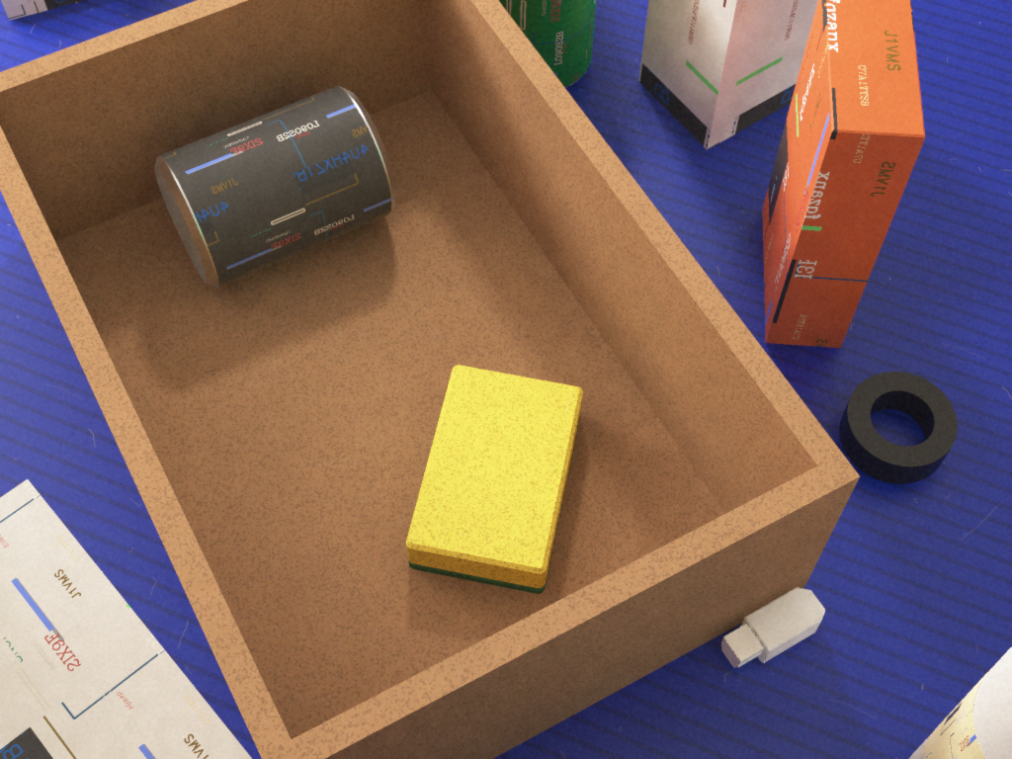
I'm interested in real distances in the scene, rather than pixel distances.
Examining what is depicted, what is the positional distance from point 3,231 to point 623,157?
353 millimetres

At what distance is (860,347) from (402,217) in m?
0.26

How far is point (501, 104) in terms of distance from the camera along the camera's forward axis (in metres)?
0.72

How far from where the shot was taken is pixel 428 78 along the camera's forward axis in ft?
2.68

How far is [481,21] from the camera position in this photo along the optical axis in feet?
2.30

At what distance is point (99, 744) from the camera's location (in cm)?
62.6

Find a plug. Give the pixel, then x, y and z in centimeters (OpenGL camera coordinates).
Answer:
(774, 628), at (12.4, -11.5, -63.8)

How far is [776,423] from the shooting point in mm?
585

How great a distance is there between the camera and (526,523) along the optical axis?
0.65m

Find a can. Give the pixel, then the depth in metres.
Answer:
[277, 185], 0.704 metres

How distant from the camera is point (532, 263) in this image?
2.497 ft

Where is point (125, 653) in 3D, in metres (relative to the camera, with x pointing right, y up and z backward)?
(-0.178, -0.128, -0.648)

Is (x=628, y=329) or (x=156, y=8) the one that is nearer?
(x=628, y=329)

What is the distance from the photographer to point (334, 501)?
0.69m

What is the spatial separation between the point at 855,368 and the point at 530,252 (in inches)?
7.32

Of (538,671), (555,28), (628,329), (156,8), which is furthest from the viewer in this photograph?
(156,8)

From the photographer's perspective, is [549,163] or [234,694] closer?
[234,694]

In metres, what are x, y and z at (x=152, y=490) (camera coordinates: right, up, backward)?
(-0.143, -0.045, -0.558)

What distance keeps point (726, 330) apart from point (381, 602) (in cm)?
20.9
